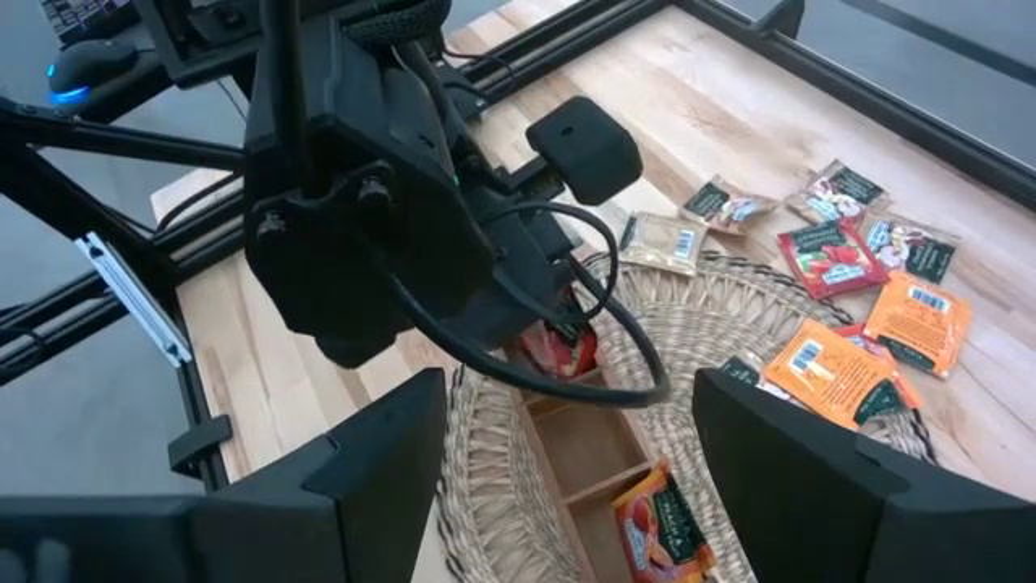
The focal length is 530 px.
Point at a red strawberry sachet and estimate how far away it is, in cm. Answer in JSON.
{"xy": [832, 261], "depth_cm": 46.1}
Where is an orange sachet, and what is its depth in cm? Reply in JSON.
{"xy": [918, 321], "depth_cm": 41.9}
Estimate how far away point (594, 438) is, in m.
0.415
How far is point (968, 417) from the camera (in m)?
0.386
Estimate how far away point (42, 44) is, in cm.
78.0
